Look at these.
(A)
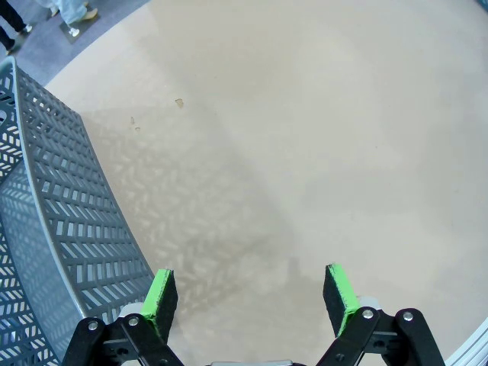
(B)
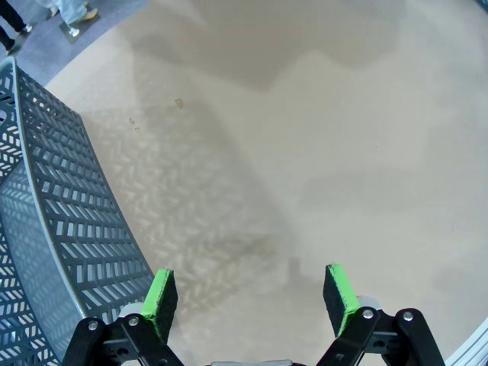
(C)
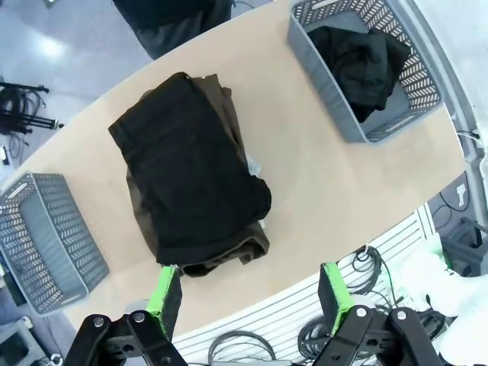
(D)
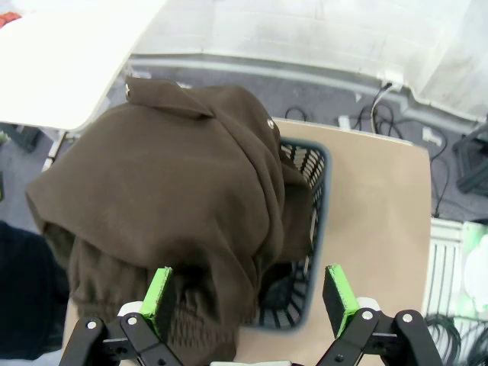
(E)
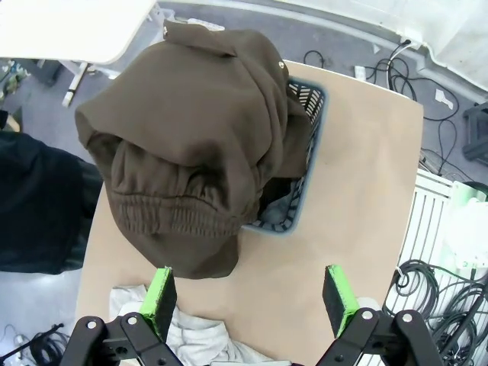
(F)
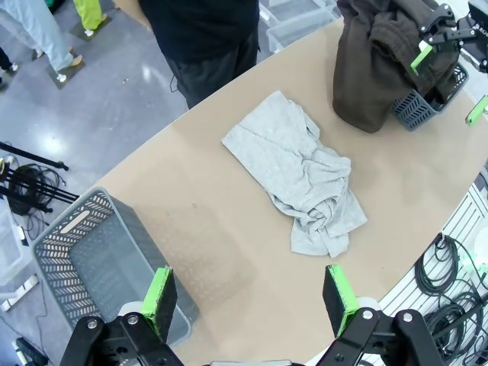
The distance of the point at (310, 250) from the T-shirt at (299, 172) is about 0.16 m.
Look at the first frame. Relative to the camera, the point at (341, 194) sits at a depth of 0.24 m.
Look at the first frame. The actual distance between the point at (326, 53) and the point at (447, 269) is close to 0.26 m.
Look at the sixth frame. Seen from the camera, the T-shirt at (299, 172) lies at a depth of 0.54 m.
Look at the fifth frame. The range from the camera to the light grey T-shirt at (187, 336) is 0.44 m.
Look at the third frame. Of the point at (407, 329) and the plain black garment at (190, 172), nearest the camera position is the point at (407, 329).
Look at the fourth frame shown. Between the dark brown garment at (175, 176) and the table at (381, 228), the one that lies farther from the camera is the table.
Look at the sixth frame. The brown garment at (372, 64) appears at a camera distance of 0.47 m.
